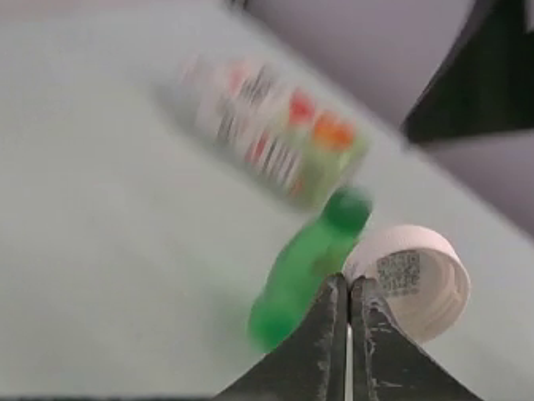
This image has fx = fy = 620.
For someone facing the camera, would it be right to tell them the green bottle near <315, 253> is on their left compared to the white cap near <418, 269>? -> no
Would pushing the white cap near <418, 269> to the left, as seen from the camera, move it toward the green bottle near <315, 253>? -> yes
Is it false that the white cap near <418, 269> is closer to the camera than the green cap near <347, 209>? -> no
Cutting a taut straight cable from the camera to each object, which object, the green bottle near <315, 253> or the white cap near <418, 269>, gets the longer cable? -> the green bottle
